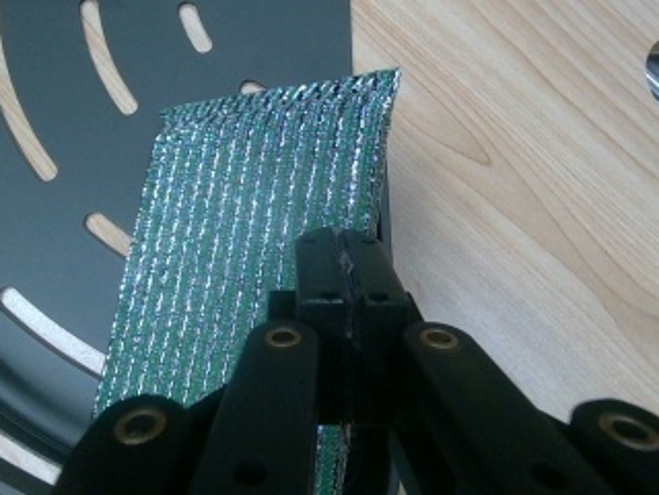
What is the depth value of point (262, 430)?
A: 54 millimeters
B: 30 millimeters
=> A
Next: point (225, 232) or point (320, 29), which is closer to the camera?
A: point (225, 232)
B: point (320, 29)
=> A
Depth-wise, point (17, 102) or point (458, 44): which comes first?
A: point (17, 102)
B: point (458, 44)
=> A
